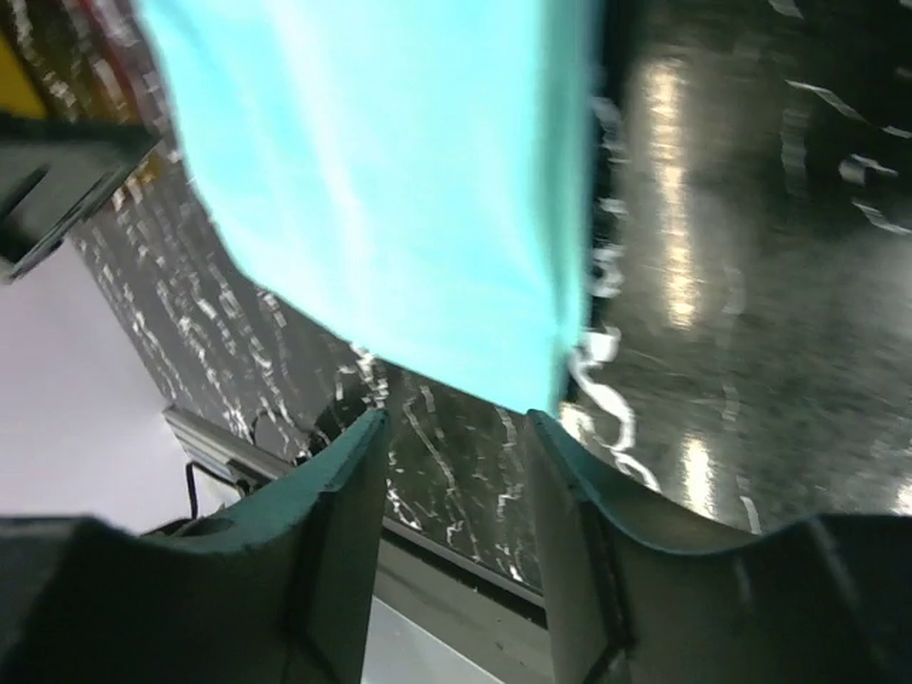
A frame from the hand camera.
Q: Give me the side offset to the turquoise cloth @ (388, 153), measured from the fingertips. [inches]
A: For the turquoise cloth @ (388, 153): 1.0 in left.
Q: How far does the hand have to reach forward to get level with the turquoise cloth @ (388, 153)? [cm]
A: Still 10.7 cm.
